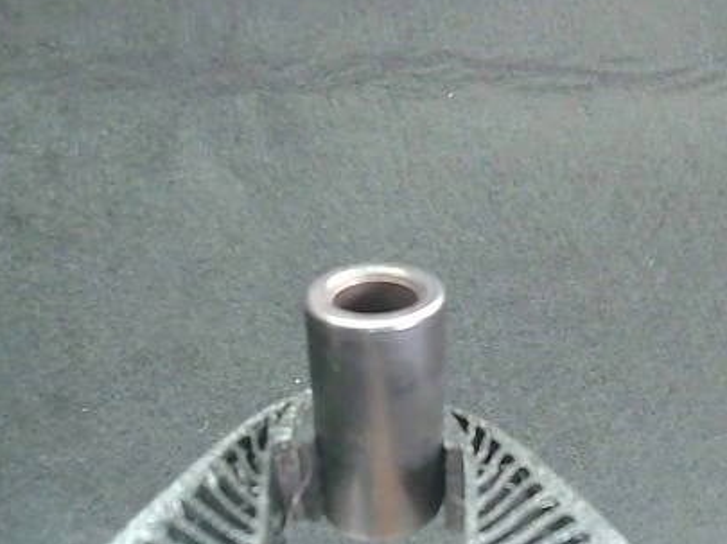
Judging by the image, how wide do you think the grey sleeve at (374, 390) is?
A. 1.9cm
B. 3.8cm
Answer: A. 1.9cm
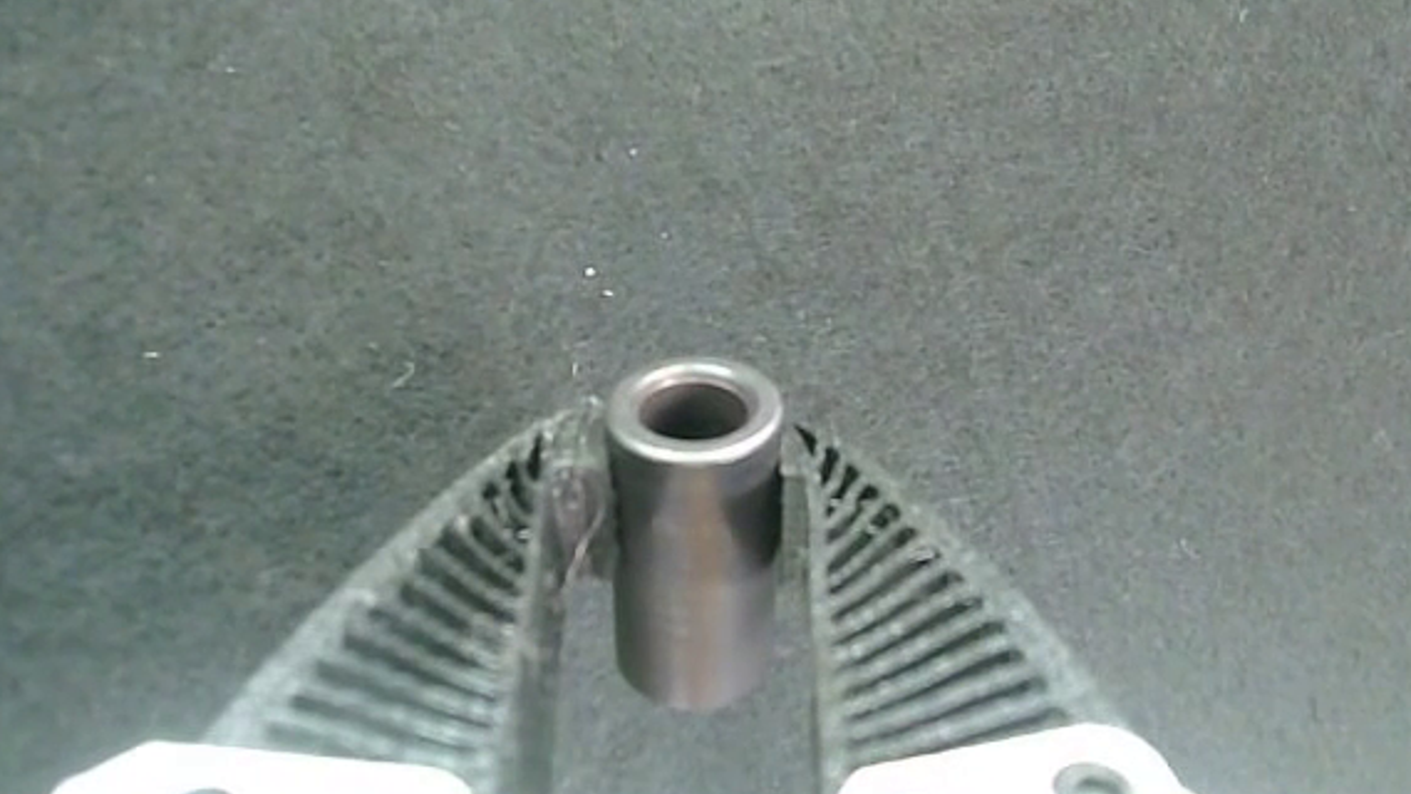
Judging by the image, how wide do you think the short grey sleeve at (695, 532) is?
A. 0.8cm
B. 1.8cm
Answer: B. 1.8cm
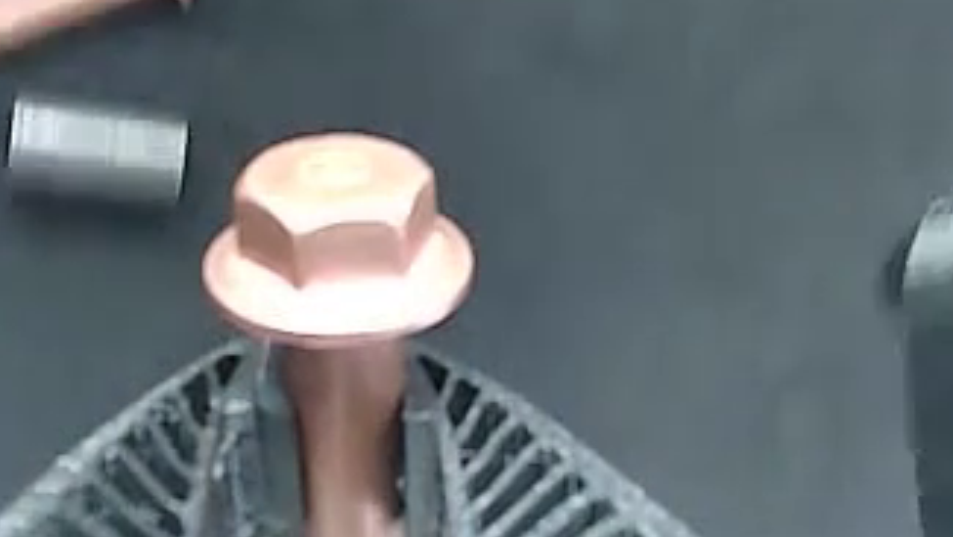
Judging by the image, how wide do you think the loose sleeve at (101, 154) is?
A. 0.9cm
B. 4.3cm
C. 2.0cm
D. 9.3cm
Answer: C. 2.0cm
